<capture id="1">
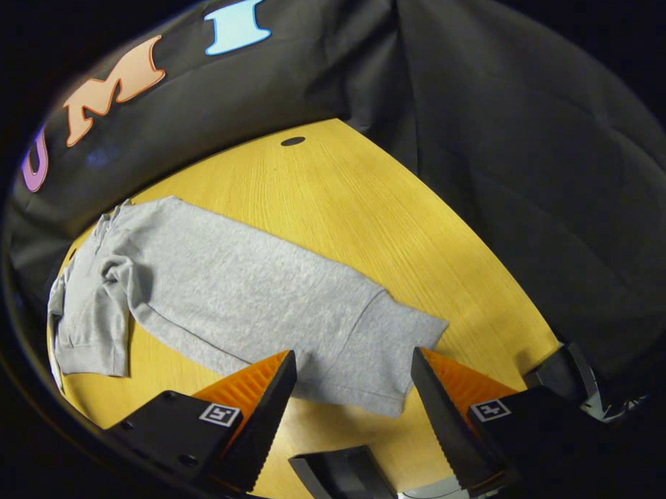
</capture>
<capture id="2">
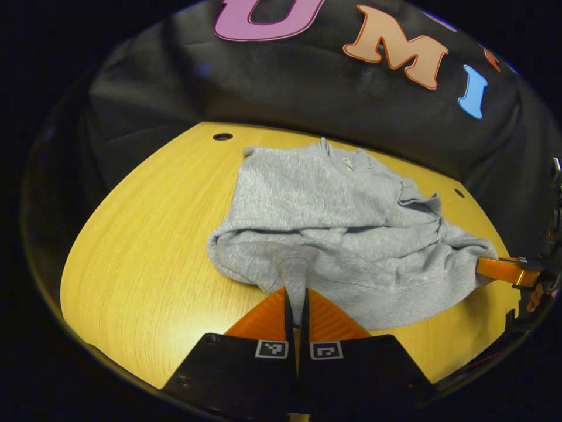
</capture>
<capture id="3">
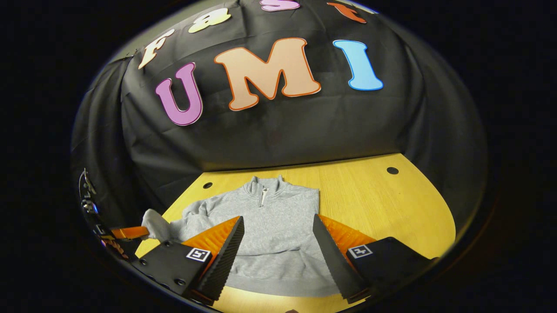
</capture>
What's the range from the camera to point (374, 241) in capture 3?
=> 7 cm.
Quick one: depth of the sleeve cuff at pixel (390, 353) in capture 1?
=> 15 cm.
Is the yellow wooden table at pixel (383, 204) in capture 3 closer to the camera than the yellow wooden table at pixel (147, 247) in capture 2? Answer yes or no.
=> No.
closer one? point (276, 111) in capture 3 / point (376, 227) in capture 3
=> Point (376, 227) in capture 3.
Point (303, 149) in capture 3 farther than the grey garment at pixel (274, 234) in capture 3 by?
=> 26 cm.
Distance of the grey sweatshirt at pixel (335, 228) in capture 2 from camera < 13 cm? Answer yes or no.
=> No.
